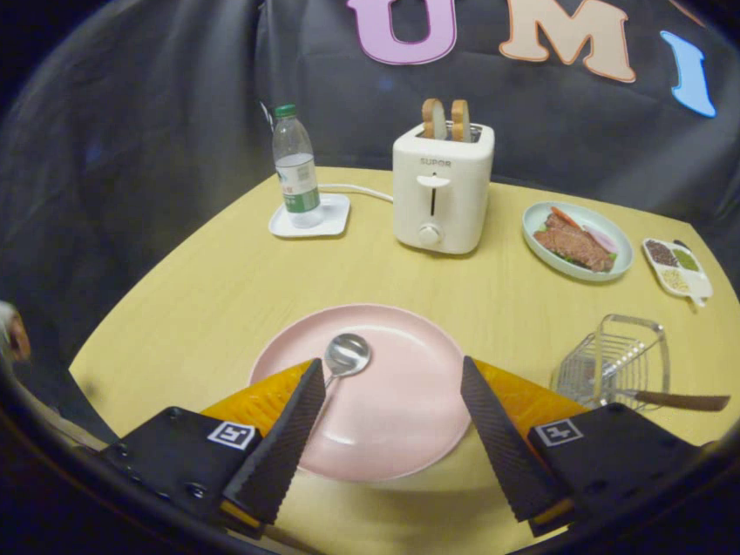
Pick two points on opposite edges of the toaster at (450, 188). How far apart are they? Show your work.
Real span ≈ 12.2 cm
Edges: (393, 187), (488, 189)
Span in the image = sqrt((488 - 393)^2 + (189 - 187)^2) = 95 px
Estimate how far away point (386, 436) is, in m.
0.204
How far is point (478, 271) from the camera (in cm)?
38.6
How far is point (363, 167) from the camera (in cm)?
78.2
